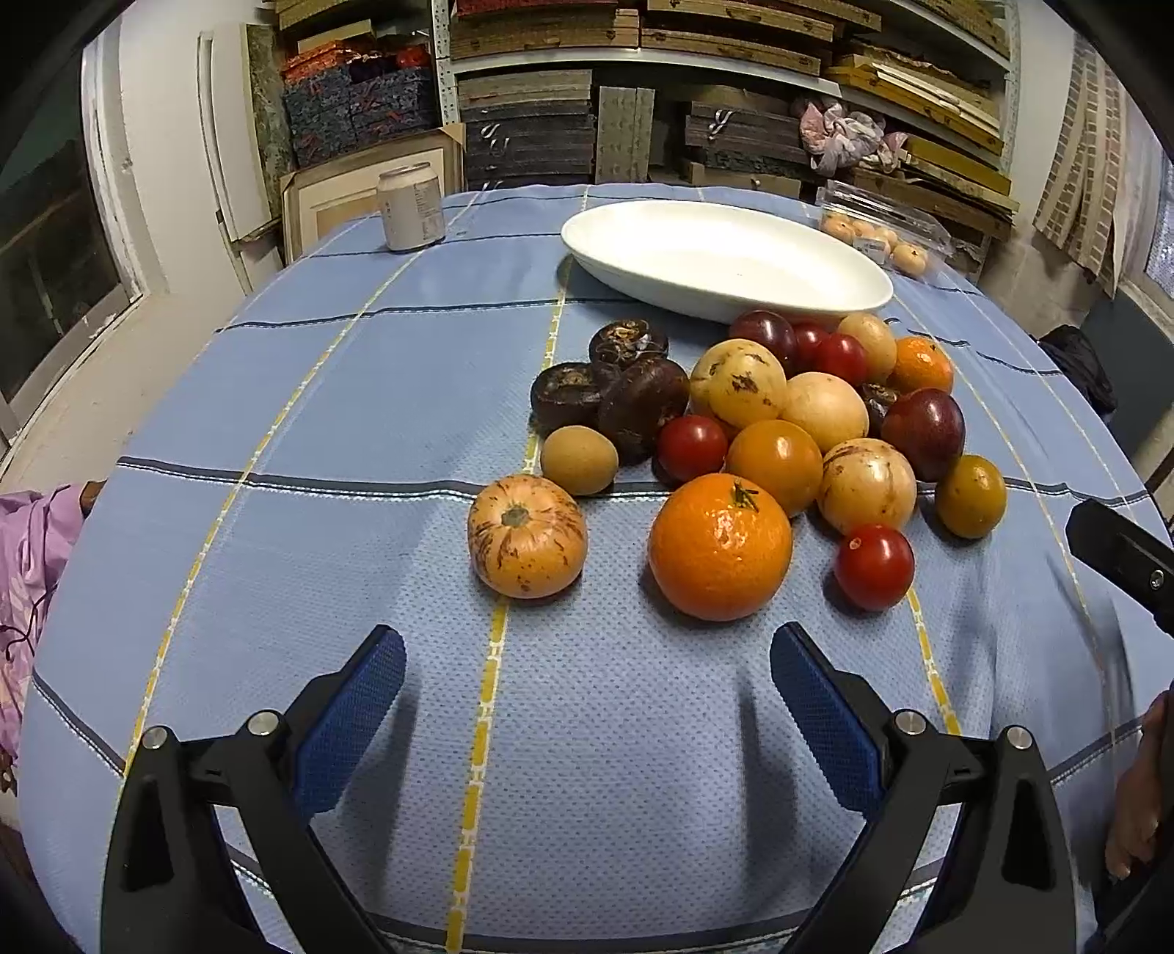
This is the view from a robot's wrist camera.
Before I do anything, I need to know how wide the striped pale fruit @ 527,528 is. Measure in cm. Return JSON. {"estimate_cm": 3.7}
Can you tell me whether the striped pale fruit @ 527,528 or the tin can is closer to the camera? Return JSON. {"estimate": "striped pale fruit"}
From the camera, how far is the red tomato @ 874,558 in cm? Return JSON. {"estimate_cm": 12.8}
How far is the white oval dish from me, looking through this camera in cm? Return JSON. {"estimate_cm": 32.9}
